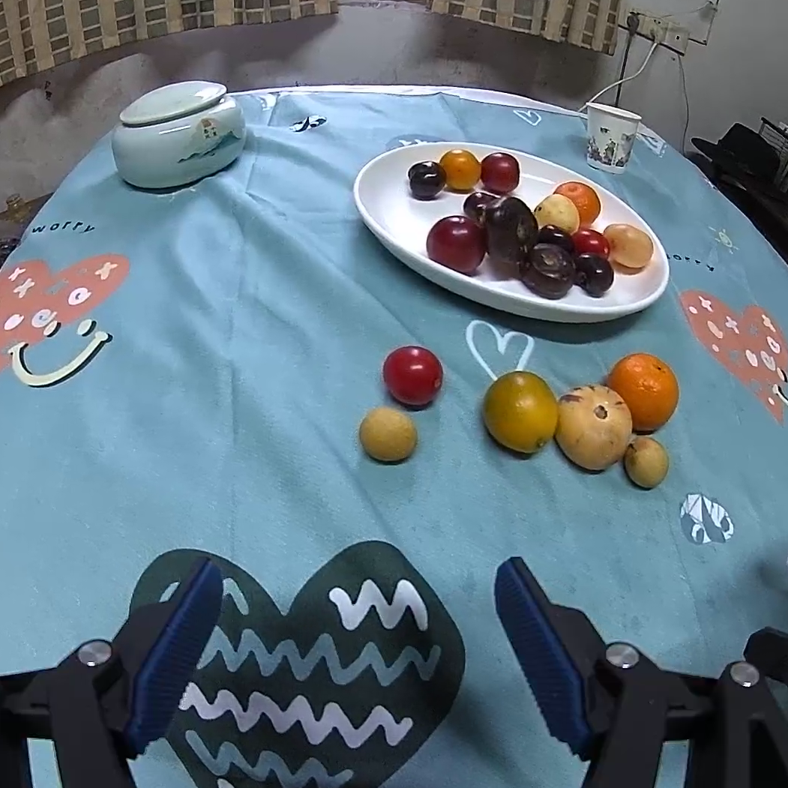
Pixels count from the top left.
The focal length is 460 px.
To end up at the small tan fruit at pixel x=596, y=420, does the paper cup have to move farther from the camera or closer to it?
Closer.
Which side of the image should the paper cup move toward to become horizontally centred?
Left.
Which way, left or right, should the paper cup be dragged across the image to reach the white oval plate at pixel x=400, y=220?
Left.
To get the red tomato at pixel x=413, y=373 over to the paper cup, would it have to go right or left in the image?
Right.
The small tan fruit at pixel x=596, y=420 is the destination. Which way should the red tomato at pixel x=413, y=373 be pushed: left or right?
Right.
